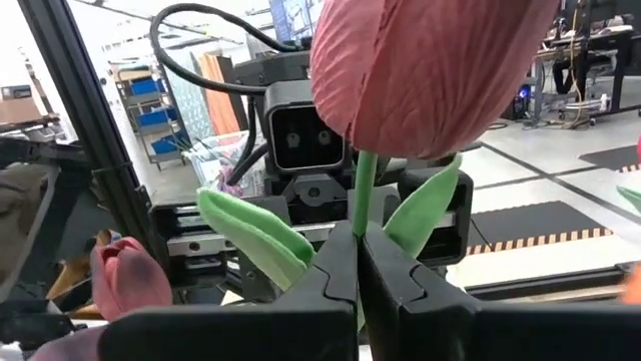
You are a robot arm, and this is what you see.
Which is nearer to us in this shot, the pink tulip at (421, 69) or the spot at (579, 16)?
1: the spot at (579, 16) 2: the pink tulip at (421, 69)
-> 2
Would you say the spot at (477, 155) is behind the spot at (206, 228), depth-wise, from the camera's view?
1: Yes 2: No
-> 1
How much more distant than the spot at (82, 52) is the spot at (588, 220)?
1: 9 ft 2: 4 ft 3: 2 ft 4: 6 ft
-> 4
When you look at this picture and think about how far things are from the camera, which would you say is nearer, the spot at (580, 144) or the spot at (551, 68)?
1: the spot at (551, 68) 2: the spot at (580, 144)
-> 2
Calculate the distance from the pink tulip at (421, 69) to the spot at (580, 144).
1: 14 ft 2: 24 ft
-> 1
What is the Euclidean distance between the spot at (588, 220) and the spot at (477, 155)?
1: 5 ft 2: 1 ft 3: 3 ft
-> 1
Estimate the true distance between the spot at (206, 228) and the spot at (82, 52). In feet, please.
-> 1 ft
